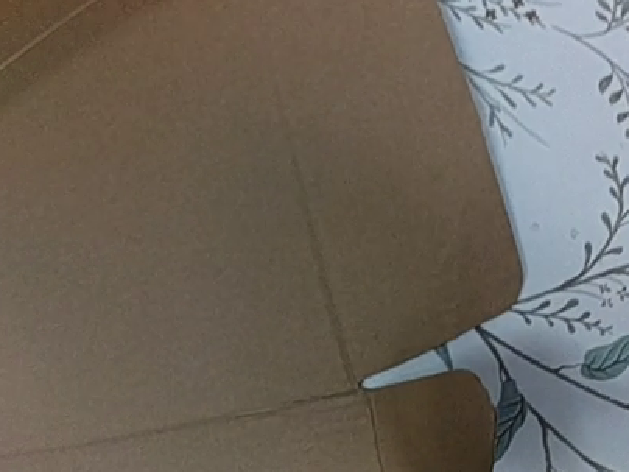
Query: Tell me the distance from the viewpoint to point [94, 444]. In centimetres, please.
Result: Around 19.5cm.
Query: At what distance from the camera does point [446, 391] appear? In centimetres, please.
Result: Depth: 15.0cm.
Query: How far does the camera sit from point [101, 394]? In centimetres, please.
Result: 19.4cm, roughly.
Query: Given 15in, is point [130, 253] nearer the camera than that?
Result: Yes
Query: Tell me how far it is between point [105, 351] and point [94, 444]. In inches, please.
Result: Close to 1.6in.
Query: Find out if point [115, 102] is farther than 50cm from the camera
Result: No
